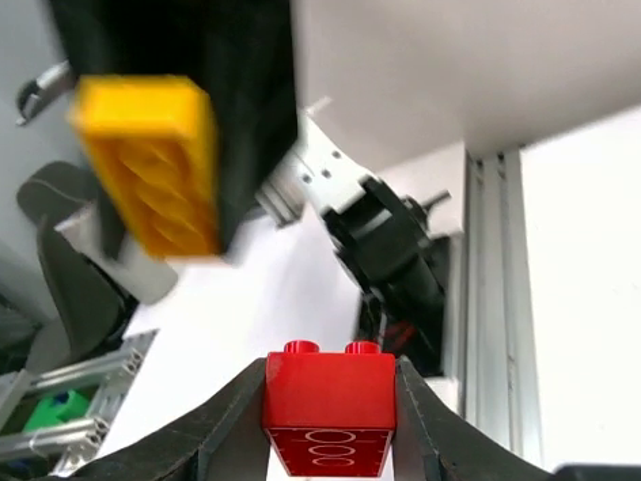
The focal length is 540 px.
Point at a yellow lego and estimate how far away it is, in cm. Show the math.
Location: (145, 129)
Opposite edges: (94, 167), (216, 164)
Span in pixels = √((216 − 94)² + (167 − 164)²) = 122 px
Real span ≈ 3.4 cm
Distance = focal length × real span ÷ span in pixels = 540 × 3.4 ÷ 122 = 15.0 cm
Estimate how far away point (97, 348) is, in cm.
191.9
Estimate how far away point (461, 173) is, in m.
0.697
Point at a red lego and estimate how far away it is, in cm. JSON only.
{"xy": [330, 401], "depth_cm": 12.7}
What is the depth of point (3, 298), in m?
2.678
